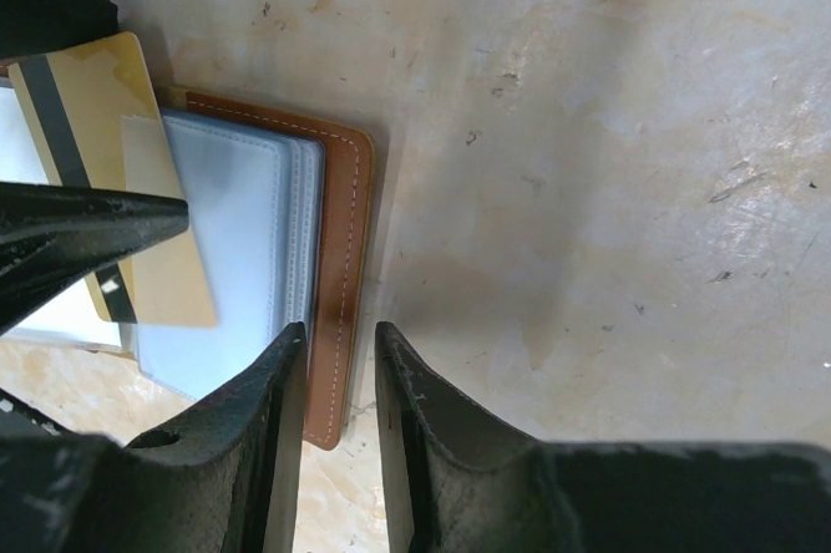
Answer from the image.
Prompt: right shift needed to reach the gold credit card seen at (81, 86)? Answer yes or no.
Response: no

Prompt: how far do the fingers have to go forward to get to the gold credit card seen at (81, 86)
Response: Around 5 cm forward.

